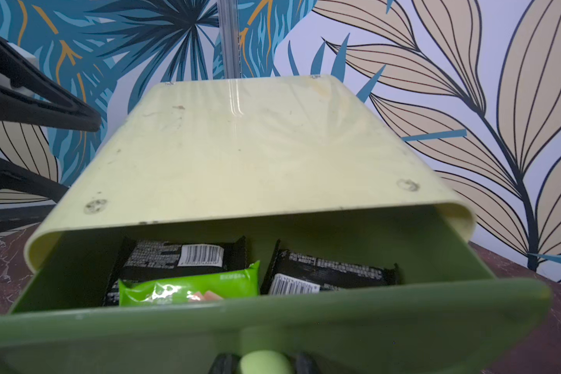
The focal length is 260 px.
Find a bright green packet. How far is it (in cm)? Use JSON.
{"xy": [234, 284], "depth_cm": 12.7}
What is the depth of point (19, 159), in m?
0.470
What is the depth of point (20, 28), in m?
0.405
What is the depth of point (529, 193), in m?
0.350
